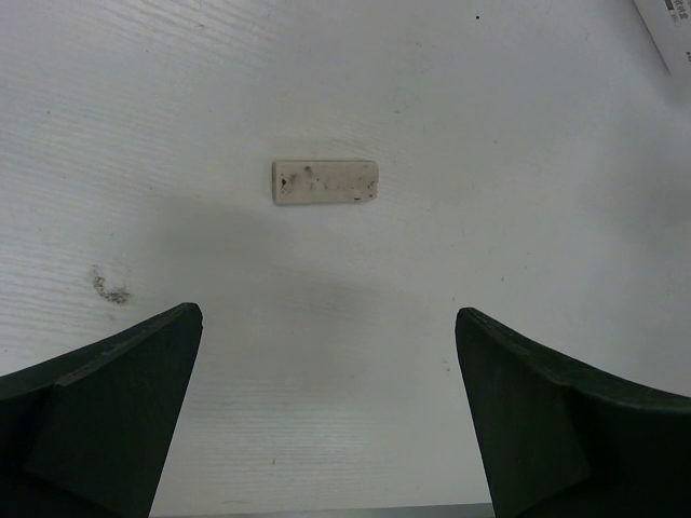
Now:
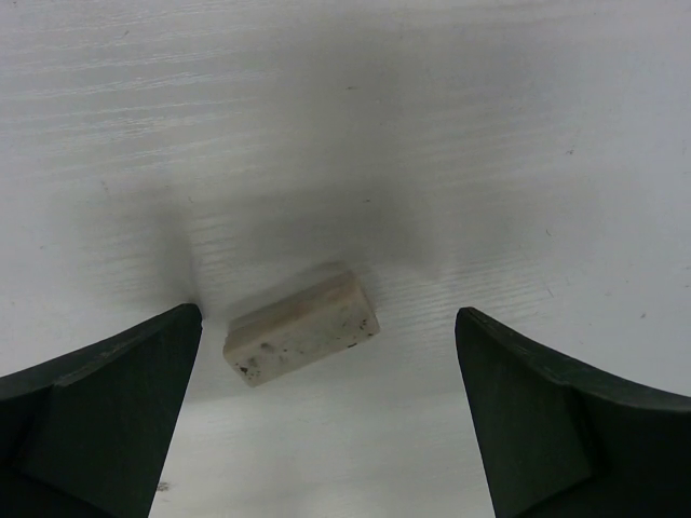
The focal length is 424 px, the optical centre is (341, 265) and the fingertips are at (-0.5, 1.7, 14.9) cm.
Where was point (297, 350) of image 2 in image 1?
[324, 183]
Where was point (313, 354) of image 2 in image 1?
[332, 193]
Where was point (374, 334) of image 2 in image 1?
[373, 196]
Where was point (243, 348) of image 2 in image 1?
[293, 163]
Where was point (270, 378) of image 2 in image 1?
[295, 201]
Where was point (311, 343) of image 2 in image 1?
[335, 183]
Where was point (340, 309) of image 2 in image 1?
[363, 165]
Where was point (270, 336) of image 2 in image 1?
[313, 163]
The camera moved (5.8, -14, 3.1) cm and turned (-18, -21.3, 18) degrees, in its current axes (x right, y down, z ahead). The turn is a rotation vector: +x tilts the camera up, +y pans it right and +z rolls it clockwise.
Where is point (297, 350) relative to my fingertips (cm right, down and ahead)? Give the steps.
Match in image 1: (324, 183)
Lens distortion: small
Corrected for the turn = (324, 183) rotated by (18, 21.3, -18) degrees = (440, 8)
Disparity in y = 8 - 350 = -342 px
Pixels from centre = 8 - 265 = -257 px
Depth = (focal length × move down - pixels from centre × move ahead) / disparity = (424 × (-14) - (-257) × 3.1) / (-342) = (-5936 - (-796.7)) / (-342) = -5139.3 / (-342) = 15.0 cm
Right of the camera = (x - centre x) × depth / focal length = (297 - 341) × 15.0 / 424 = -1.6 cm
Down from the camera = (y - centre y) × depth / focal length = (350 - 265) × 15.0 / 424 = 3.0 cm
Offset = (right, down, depth) - fingertips = (-1.6, 3.0, 15.0) - (-0.5, 1.7, 14.9) = (-1.1, 1.3, 0.1) cm
Is that point where the fingertips would close? yes
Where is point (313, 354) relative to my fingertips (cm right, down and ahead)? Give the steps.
Match in image 1: (332, 193)
Lens distortion: small
Corrected for the turn = (332, 193) rotated by (18, 21.3, -18) degrees = (453, 15)
Disparity in y = 15 - 354 = -339 px
Pixels from centre = 15 - 265 = -250 px
Depth = (focal length × move down - pixels from centre × move ahead) / disparity = (424 × (-14) - (-250) × 3.1) / (-339) = (-5936 - (-775)) / (-339) = -5161 / (-339) = 15.2 cm
Right of the camera = (x - centre x) × depth / focal length = (313 - 341) × 15.2 / 424 = -1.0 cm
Down from the camera = (y - centre y) × depth / focal length = (354 - 265) × 15.2 / 424 = 3.2 cm
Offset = (right, down, depth) - fingertips = (-1.0, 3.2, 15.2) - (-0.5, 1.7, 14.9) = (-0.5, 1.5, 0.3) cm
Is that point where the fingertips would close? maybe
